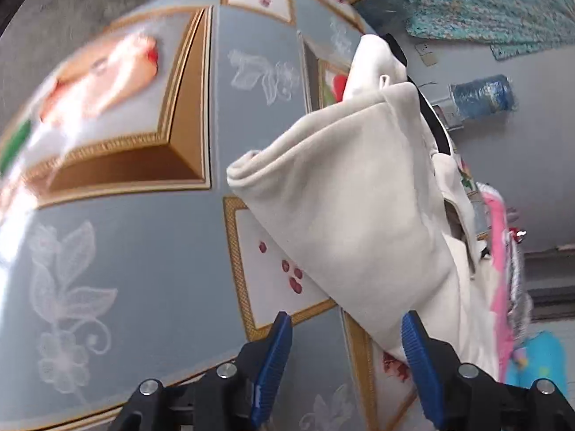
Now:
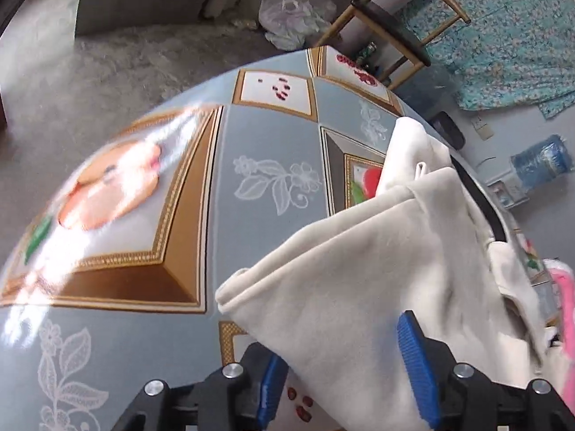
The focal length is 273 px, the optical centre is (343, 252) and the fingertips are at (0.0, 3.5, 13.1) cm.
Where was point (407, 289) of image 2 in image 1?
[383, 177]
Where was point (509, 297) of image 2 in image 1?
[451, 202]
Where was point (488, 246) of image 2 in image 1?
[433, 155]
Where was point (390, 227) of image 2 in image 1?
[371, 122]
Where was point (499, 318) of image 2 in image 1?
[446, 218]
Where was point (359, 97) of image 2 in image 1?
[329, 11]
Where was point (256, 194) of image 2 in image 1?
[249, 84]
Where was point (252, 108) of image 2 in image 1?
[239, 10]
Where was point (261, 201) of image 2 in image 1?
[253, 90]
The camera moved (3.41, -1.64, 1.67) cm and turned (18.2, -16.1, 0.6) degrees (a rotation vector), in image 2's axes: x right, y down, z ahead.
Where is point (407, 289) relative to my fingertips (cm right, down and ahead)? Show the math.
Match in image 1: (383, 177)
Lens distortion: small
With the camera's turn undone = (383, 177) rotated by (-18.2, 16.1, -0.6) degrees = (464, 263)
Disparity in x = 464 - 407 = 57 px
Pixels from centre = 464 - 343 = 121 px
Depth = (focal length · move right - pixels from centre · move ahead) / disparity = (273 · 3.41 - 121 · 1.67) / 57 = (930.93 - 202.07) / 57 = 728.86 / 57 = 12.8 cm
Right of the camera = (x - centre x) · depth / focal length = (407 - 343) · 12.8 / 273 = 3.0 cm
Down from the camera = (y - centre y) · depth / focal length = (289 - 252) · 12.8 / 273 = 1.7 cm
Offset = (right, down, depth) - fingertips = (3.0, 1.7, 12.8) - (0.0, 3.5, 13.1) = (3.0, -1.8, -0.3) cm
Between the fingers? maybe
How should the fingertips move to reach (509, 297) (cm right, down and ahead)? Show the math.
Match in image 1: (451, 202)
Lens distortion: too large to triangulate
Estimated depth ≈ 22.4 cm
Right of the camera ≈ 16.0 cm
Down from the camera ≈ 4.2 cm
Offset = (right, down, depth) - fingertips = (16.0, 4.2, 22.4) - (0.0, 3.5, 13.1) = (16.0, 0.7, 9.3) cm
Between the fingers? no
